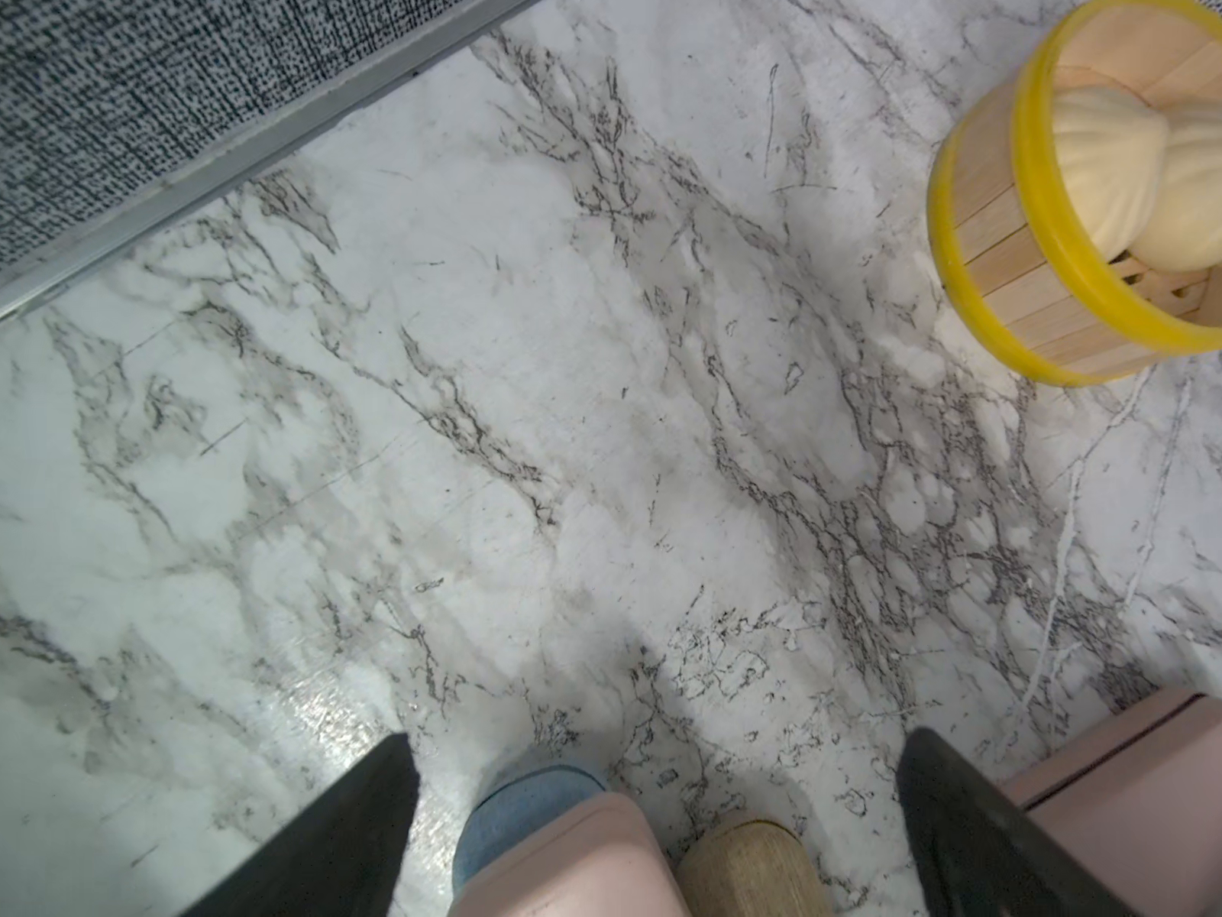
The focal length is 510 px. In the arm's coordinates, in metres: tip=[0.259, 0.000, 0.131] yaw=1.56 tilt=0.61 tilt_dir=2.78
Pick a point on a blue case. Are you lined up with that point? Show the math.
Blue case: pixel (526, 802)
Spot straight below the gripper: (575, 626)
Gap right in the picture ≈ -0.019 m
Gap up in the picture ≈ -0.052 m
Picture right, in the arm's axes = (cos(yaw), sin(yaw)) = (cos(1.56), sin(1.56)) = (0.011, 1.000)
Picture up, in the arm's axes = (-sin(yaw), cos(yaw)) = (-1.000, 0.011)
Move = gap right · picture right + gap up · picture up = -0.019 · (0.011, 1.000) + (-0.052) · (-1.000, 0.011) = (0.052, -0.020) m
Goal = tip + move = (0.259, 0.000) + (0.052, -0.020) = (0.311, -0.020) m
Distance to move = √(0.052² + (-0.020)²) = 0.056 m
Lined up (within 0.02 m)? 0.056 ≥ 0.02, so no
